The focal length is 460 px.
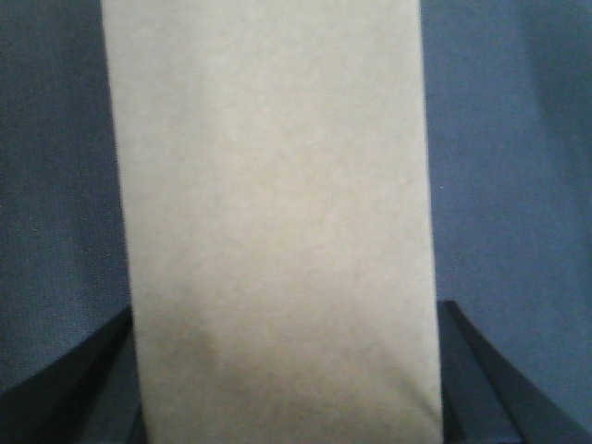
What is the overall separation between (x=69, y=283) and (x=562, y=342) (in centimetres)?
34.6

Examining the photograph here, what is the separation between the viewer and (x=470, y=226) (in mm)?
343

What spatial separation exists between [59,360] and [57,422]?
0.017 m

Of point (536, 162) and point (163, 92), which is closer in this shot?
point (163, 92)

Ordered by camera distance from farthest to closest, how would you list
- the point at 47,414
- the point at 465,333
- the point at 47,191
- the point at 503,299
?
the point at 503,299 > the point at 47,191 > the point at 465,333 > the point at 47,414

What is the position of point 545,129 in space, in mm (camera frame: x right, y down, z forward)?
(211, -59, 380)

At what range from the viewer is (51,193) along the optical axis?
25.8 centimetres

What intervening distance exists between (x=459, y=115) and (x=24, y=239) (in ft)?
1.005

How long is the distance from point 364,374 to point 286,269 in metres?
0.021

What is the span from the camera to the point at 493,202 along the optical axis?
35.1cm

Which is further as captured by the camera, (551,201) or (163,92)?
(551,201)

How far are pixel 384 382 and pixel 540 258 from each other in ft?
1.098

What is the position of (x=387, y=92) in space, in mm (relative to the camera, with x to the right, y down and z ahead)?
(17, -18, 77)

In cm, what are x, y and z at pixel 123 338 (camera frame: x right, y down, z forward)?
(-3.3, 2.7, 9.2)

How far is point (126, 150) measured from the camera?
0.078 meters

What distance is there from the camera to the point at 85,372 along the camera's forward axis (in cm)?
7.8

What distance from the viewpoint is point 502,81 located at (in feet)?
1.220

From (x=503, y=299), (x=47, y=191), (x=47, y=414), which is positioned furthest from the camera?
(x=503, y=299)

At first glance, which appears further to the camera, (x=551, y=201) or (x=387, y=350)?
(x=551, y=201)

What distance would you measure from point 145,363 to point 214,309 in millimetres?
15

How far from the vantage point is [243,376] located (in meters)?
0.075

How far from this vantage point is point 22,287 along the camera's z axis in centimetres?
24.5

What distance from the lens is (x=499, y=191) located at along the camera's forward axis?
354 mm
